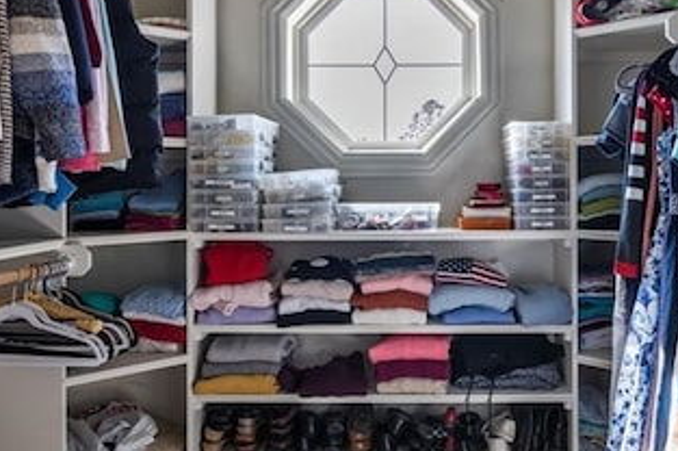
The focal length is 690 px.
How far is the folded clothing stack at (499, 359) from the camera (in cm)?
225.6
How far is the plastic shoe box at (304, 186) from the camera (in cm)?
222.5
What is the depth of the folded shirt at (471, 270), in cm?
227.1
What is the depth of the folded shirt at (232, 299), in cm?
219.7
